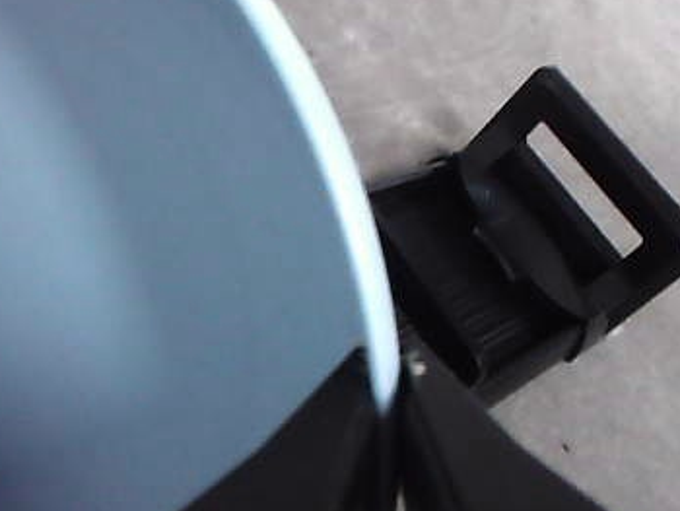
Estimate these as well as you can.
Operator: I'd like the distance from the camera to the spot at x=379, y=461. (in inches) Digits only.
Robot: 4.5
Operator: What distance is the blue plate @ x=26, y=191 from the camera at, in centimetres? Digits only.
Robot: 17.3
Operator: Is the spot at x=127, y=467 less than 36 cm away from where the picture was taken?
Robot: Yes.
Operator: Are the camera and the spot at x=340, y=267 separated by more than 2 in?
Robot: Yes.
